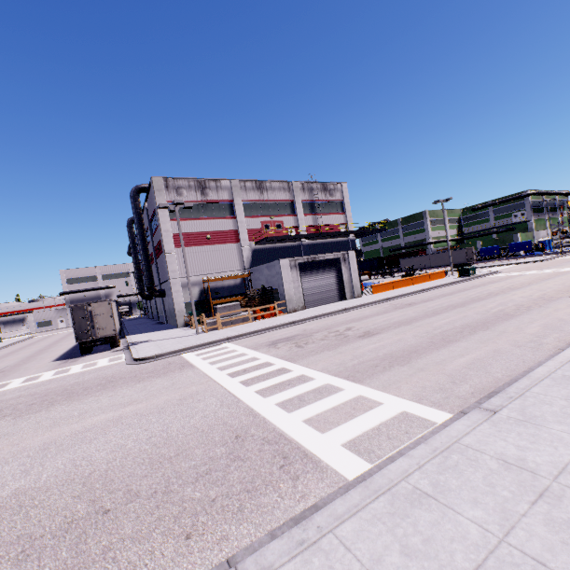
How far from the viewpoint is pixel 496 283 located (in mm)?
26457

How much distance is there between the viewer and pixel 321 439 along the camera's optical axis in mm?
6004

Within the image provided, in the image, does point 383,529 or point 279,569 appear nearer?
point 279,569

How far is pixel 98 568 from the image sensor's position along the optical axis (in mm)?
3860

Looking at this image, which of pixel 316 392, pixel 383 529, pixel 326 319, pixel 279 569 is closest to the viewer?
pixel 279 569

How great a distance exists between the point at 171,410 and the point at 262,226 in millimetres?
28046

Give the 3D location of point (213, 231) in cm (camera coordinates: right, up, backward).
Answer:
(-769, 567, -3199)

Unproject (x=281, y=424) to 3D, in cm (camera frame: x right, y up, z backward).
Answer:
(-9, -326, -691)

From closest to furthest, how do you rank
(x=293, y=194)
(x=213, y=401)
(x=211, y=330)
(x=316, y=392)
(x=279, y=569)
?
(x=279, y=569) < (x=316, y=392) < (x=213, y=401) < (x=211, y=330) < (x=293, y=194)

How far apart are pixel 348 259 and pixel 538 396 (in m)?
25.1

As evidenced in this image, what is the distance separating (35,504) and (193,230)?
91.0 feet

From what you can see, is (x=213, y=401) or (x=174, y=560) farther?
(x=213, y=401)

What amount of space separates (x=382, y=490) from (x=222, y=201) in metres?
32.1

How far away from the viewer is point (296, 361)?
12.0 meters

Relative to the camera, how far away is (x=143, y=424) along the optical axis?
8.21m

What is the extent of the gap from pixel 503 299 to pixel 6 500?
22.5m

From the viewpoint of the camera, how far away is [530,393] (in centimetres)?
596

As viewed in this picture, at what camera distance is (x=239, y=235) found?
33227 millimetres

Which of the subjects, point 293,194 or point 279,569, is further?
point 293,194

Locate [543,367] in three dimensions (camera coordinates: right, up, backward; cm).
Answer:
(614, -195, -701)

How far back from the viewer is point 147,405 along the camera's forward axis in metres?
9.70

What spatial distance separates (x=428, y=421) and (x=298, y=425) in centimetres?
274

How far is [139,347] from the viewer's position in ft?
68.5
